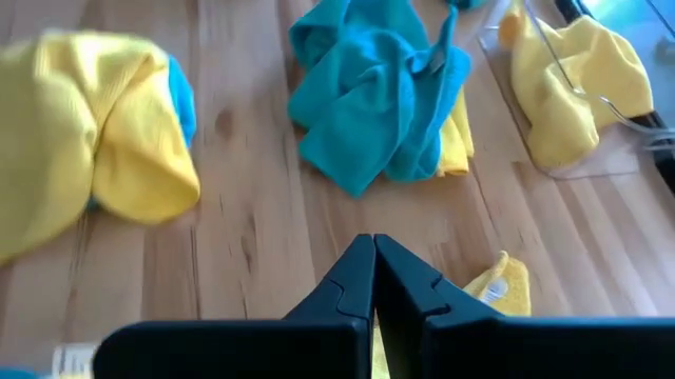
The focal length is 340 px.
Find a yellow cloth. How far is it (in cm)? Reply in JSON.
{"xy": [601, 62], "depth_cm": 37.5}
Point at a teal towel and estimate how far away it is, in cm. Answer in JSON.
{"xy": [373, 98], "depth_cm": 29.7}
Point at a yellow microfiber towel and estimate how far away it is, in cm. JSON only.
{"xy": [500, 287], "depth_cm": 28.5}
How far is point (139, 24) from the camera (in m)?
0.367
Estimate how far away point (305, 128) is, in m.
0.343
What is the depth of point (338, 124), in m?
0.299
